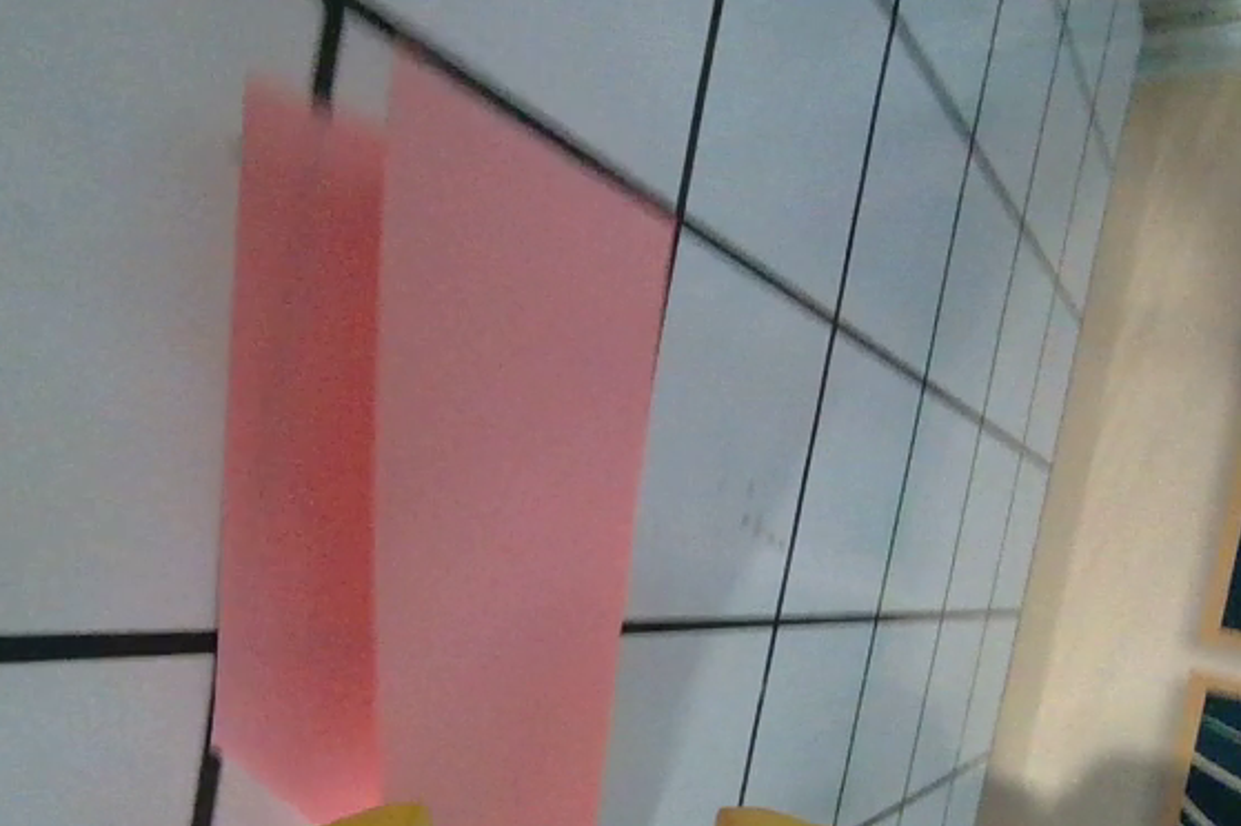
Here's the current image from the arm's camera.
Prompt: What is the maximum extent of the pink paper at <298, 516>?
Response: About 0.11m, I think.

